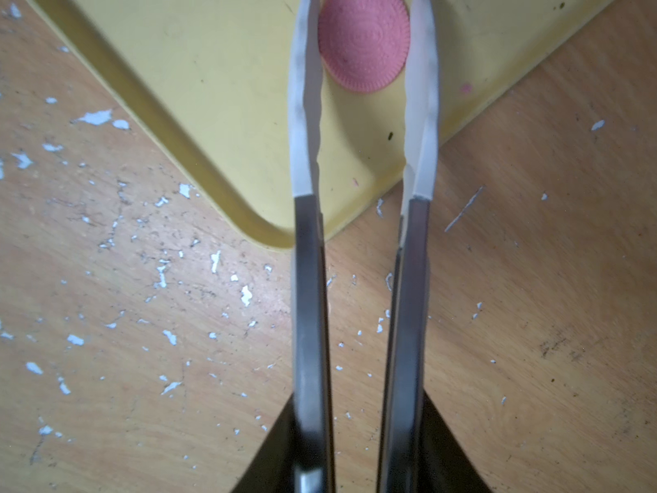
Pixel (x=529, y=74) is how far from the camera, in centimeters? 13.3 cm
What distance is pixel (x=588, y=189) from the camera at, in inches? 5.9 in
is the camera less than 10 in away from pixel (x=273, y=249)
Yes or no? Yes
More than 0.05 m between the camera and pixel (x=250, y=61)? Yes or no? Yes
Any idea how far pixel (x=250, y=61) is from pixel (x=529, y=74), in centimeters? 13.9 cm
